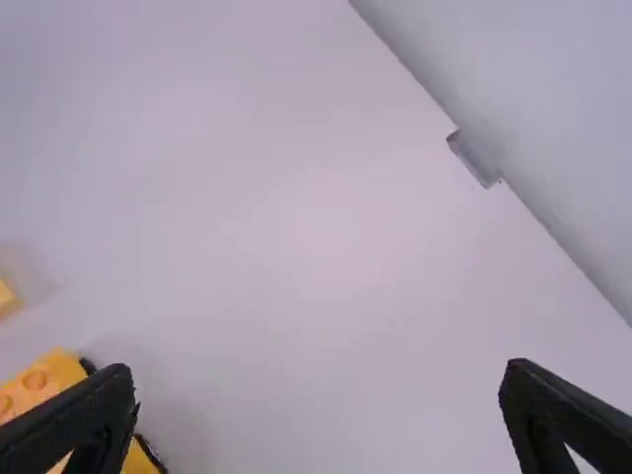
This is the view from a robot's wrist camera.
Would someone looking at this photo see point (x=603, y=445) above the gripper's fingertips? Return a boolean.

false

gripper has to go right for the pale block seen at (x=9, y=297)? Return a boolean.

false

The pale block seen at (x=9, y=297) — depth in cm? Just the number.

19.5

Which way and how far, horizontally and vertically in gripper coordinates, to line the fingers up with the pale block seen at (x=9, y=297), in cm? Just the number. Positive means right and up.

[-15.8, -3.8]

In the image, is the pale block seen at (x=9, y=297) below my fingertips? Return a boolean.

false

